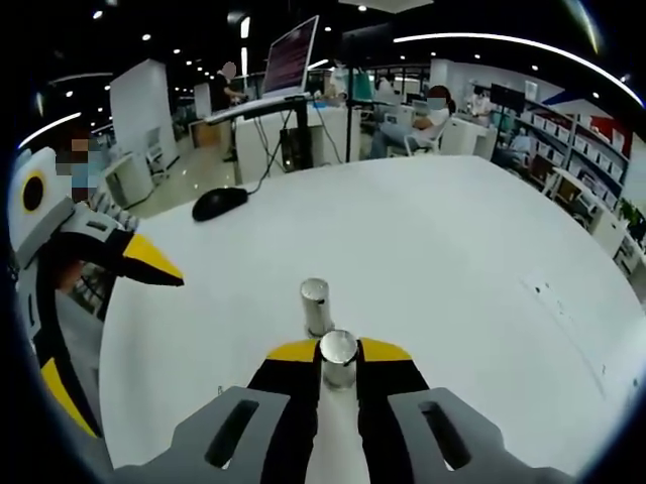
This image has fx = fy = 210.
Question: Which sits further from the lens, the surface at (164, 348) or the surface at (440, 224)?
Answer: the surface at (440, 224)

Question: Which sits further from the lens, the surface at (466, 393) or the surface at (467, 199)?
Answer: the surface at (467, 199)

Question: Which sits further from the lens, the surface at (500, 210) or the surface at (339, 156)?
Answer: the surface at (339, 156)

